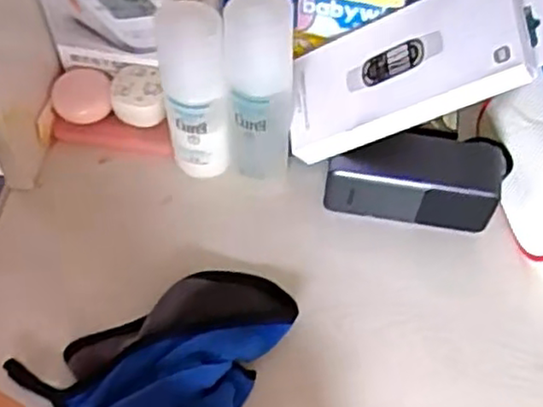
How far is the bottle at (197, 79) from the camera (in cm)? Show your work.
Edges: (186, 1), (200, 178)
Actual span ~ 12.9 cm
Span in the image = sqrt((200 - 186)**2 + (178 - 1)**2) = 178 px
Focal length ~ 680 px
Depth = focal length * actual span / span in the image = 680 * 12.9 / 178 = 49.3 cm
